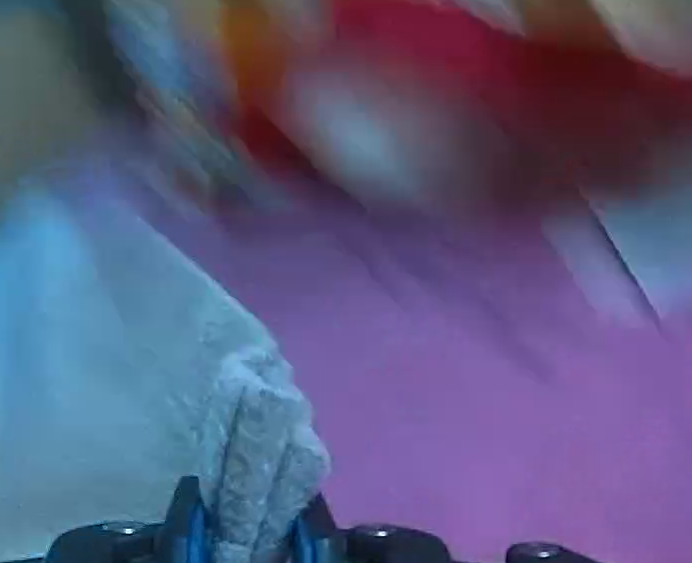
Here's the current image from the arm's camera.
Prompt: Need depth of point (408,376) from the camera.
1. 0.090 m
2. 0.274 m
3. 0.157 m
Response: 2

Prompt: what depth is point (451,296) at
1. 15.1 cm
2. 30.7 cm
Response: 2

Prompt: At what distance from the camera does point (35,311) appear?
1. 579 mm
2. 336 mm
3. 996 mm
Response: 1

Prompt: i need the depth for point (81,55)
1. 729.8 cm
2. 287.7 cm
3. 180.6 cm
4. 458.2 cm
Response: 3

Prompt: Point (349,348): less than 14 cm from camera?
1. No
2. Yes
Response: 1

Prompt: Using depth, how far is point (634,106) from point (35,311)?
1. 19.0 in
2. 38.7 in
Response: 1

